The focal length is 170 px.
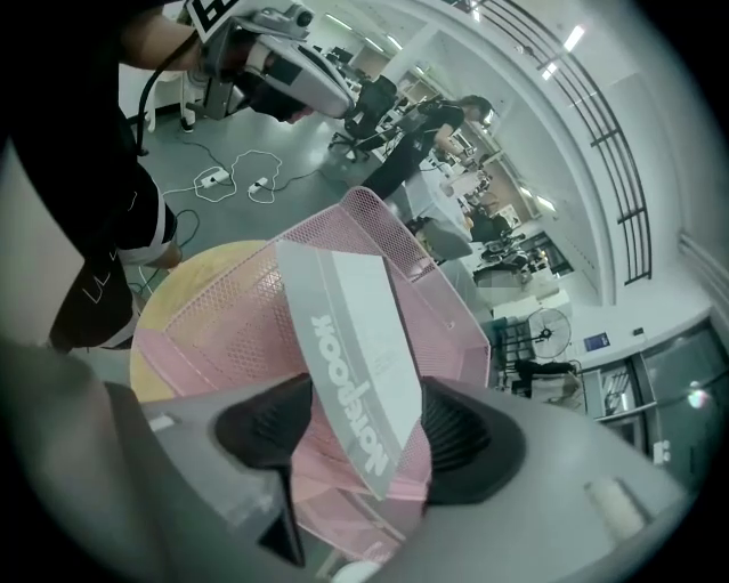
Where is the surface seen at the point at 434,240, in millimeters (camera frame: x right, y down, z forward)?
(575, -426, 1327)

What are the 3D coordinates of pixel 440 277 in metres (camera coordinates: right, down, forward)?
(0.097, -0.017, 0.205)

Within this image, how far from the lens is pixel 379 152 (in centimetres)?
247.3

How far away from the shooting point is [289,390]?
6.9cm

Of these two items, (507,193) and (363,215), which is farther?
(507,193)

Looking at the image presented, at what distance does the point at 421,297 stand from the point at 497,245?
17.072 feet

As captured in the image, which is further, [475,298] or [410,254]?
[475,298]

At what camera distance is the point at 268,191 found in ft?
4.028

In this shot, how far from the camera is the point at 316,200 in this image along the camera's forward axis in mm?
1488

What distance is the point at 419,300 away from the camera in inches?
9.37

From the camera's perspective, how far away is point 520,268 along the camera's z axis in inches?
132.89

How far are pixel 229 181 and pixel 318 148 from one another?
4.310 ft

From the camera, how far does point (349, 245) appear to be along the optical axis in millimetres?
213

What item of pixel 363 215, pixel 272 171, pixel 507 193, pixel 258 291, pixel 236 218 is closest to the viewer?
pixel 258 291

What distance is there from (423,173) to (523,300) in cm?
356.7

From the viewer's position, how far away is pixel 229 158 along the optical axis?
107.7cm

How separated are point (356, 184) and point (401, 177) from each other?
78.1 cm

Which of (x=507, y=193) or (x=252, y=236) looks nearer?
(x=252, y=236)

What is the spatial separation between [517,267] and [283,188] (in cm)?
496.6

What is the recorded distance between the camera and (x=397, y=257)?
216 mm

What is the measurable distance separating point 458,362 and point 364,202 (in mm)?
276

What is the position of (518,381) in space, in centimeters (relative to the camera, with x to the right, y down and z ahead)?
(293.7, 173.4, 236.9)

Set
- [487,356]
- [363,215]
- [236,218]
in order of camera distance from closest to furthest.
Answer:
[363,215], [487,356], [236,218]
